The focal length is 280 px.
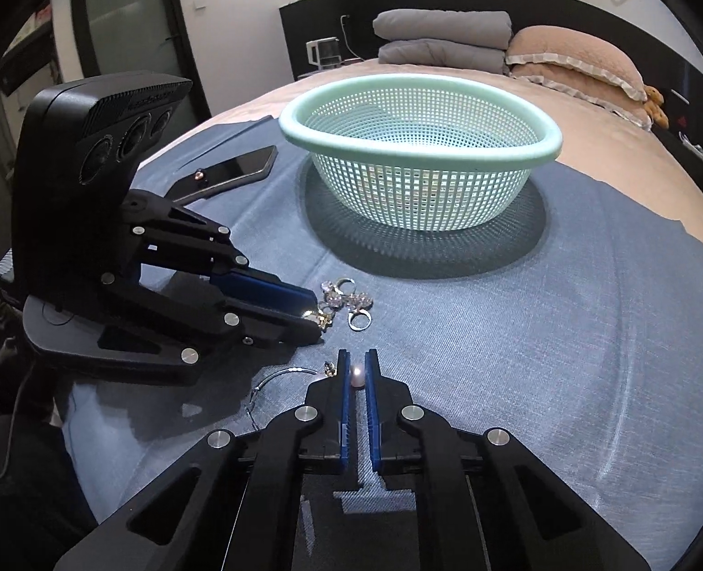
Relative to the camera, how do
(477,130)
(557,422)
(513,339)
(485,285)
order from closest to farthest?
(557,422)
(513,339)
(485,285)
(477,130)

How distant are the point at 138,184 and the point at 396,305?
1.652 ft

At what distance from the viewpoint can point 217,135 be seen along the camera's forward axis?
0.453 meters

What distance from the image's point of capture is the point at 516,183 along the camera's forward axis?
0.451 ft

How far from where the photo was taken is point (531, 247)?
6.37 inches

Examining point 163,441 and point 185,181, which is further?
point 185,181

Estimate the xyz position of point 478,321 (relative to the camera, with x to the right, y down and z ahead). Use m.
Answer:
(0.067, 0.019, 0.136)

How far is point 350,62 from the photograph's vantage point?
1232 mm

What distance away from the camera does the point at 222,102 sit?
1476mm

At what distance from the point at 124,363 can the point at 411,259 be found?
0.518 feet

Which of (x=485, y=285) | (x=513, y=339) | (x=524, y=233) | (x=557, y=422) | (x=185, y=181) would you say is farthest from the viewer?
(x=185, y=181)

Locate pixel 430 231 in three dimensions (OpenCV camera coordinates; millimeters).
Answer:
(54, -37, 184)

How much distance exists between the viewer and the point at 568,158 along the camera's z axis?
24.2 cm

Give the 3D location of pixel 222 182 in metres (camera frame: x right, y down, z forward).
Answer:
(-0.140, -0.113, 0.268)

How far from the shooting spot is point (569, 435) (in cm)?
8.7

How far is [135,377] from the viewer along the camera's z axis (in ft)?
0.248

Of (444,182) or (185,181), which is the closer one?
(444,182)

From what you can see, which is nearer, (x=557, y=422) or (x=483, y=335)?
(x=557, y=422)

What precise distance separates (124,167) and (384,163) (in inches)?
4.58

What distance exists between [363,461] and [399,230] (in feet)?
0.469

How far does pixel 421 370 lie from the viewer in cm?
12.6

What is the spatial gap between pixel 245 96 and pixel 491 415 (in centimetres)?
222.6

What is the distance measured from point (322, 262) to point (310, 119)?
0.389 ft
